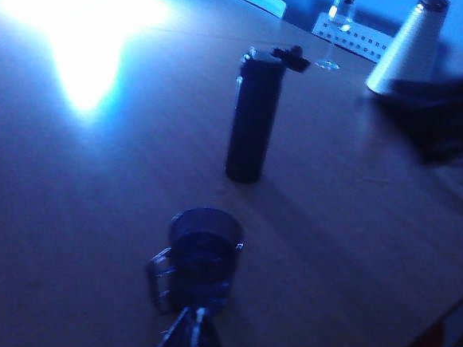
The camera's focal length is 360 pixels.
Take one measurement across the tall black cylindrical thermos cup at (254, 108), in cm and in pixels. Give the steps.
Physical size ≈ 22.0 cm
Edges: (226, 174), (280, 50)
Apparent size = √((280 − 226)² + (174 − 50)²) = 135 px
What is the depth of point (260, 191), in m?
0.606
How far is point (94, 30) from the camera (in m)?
1.159
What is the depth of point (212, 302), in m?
0.394
